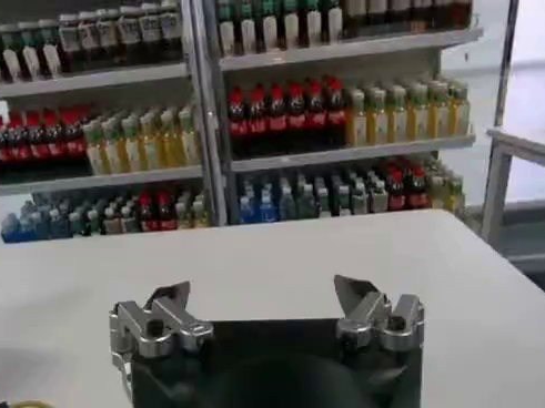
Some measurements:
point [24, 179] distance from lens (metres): 1.36
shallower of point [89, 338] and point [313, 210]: point [89, 338]
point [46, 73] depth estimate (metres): 1.29
